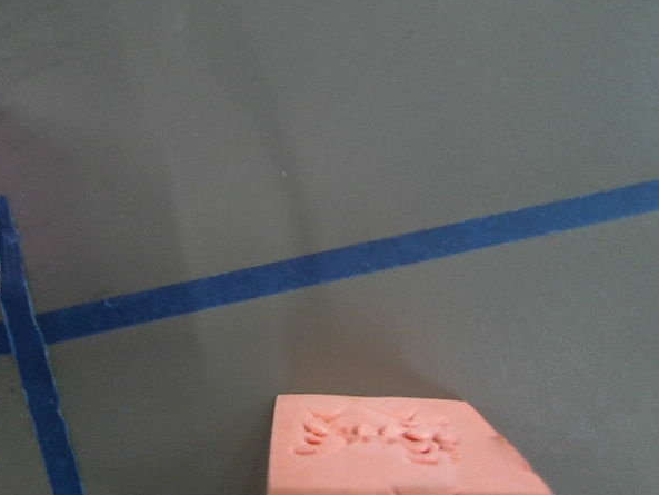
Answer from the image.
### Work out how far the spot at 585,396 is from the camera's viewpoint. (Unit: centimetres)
17.2 centimetres.

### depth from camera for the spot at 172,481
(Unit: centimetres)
16.2 centimetres.

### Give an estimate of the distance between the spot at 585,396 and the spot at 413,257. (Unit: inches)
3.0 inches.

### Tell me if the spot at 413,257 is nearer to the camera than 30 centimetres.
Yes.

